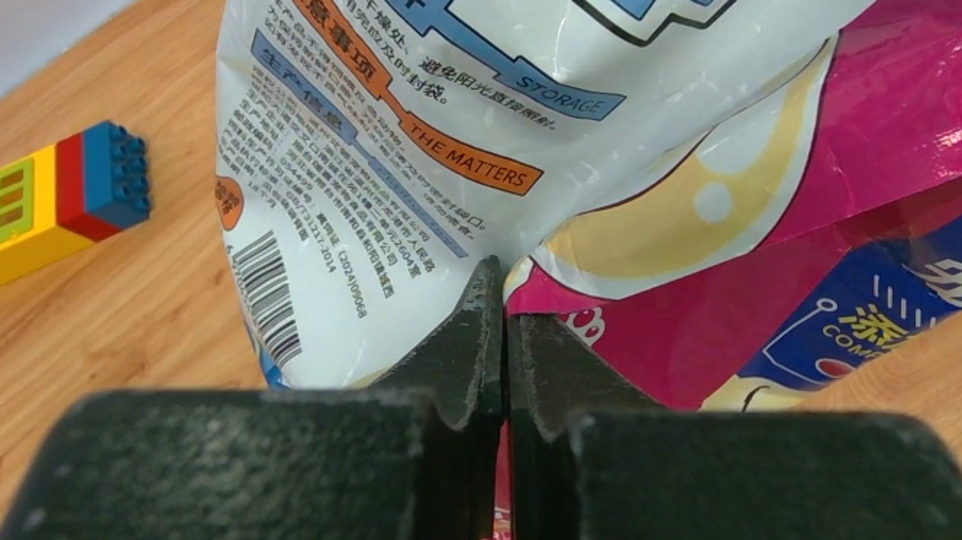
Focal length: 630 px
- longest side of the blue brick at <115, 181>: 2.6 inches.
